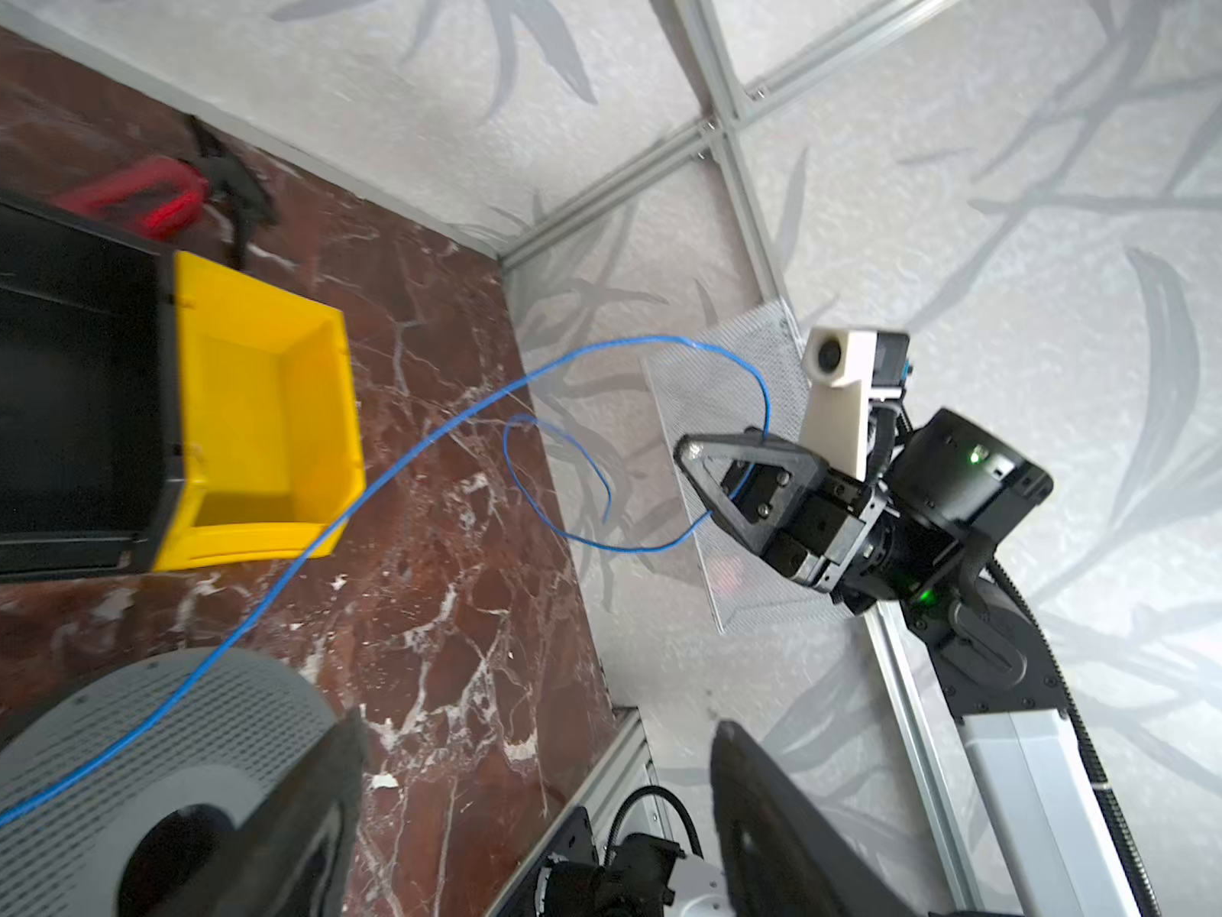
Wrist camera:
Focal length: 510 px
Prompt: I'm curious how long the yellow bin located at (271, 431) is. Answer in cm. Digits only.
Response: 18.2

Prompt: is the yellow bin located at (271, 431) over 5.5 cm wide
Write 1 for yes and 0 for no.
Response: 1

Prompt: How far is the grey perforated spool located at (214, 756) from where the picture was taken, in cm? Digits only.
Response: 27.8

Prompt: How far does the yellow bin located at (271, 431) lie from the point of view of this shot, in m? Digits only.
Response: 0.424

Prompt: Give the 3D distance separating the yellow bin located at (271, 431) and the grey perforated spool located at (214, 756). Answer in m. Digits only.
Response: 0.230

